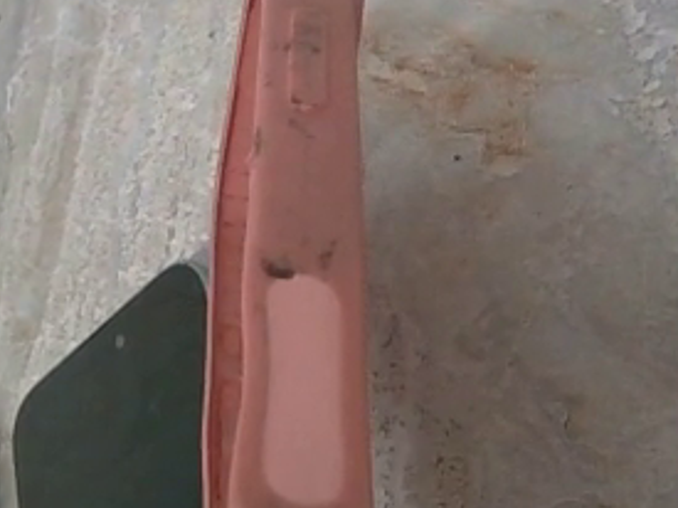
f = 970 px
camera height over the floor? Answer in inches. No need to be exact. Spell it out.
five inches

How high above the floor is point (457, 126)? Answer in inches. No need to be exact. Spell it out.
zero inches

